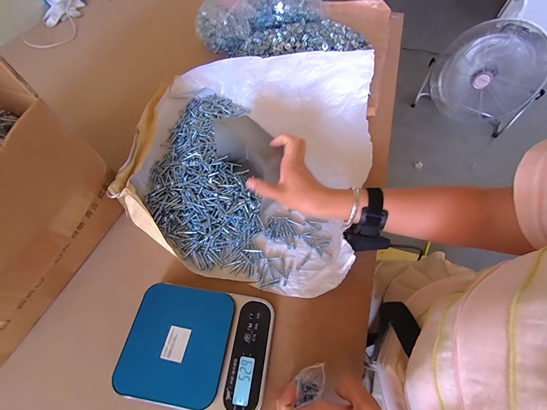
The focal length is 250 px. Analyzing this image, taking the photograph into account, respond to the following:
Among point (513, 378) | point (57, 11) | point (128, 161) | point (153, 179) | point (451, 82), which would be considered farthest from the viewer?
point (451, 82)

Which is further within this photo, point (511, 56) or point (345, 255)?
point (511, 56)

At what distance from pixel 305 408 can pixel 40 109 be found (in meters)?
0.471

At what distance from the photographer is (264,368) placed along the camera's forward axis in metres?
0.344

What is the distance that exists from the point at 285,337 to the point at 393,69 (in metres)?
0.684

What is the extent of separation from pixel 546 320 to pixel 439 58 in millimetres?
1688

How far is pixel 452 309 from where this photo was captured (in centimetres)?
24.2

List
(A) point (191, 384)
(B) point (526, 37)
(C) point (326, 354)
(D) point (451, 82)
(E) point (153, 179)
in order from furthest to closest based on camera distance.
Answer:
(D) point (451, 82) → (B) point (526, 37) → (E) point (153, 179) → (C) point (326, 354) → (A) point (191, 384)

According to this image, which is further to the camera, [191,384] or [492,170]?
[492,170]

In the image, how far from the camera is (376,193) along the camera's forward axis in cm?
37.0

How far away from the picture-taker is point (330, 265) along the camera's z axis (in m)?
0.409

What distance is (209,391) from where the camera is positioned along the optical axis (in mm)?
312

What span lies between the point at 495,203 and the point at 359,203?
15.7cm

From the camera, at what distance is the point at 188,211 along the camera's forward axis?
0.458 m

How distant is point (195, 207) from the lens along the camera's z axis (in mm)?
460

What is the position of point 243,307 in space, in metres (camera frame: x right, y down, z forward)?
(-0.045, 0.155, 0.377)

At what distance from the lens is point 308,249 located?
437 millimetres

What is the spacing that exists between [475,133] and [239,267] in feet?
5.501

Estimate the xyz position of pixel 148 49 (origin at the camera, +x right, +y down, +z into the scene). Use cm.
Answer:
(-42.9, -53.2, 85.1)

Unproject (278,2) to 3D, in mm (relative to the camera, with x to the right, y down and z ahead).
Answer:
(14, -552, 676)

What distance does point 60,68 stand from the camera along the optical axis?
0.763 m

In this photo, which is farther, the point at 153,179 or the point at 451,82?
the point at 451,82

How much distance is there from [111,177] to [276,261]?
329 mm
